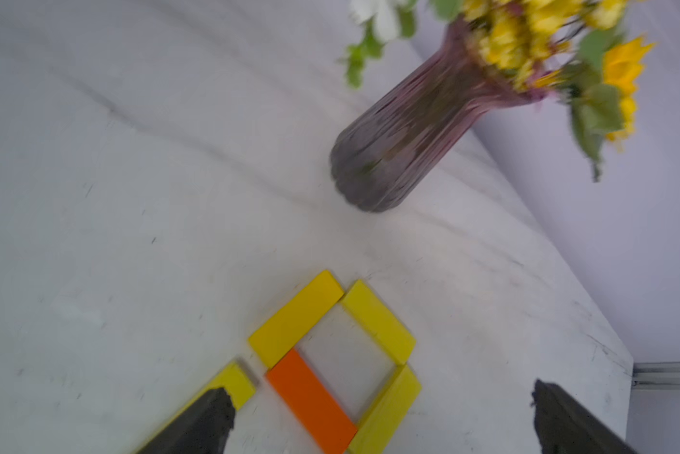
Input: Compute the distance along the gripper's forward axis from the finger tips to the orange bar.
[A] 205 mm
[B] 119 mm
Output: B
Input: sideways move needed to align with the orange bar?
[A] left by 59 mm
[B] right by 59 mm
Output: A
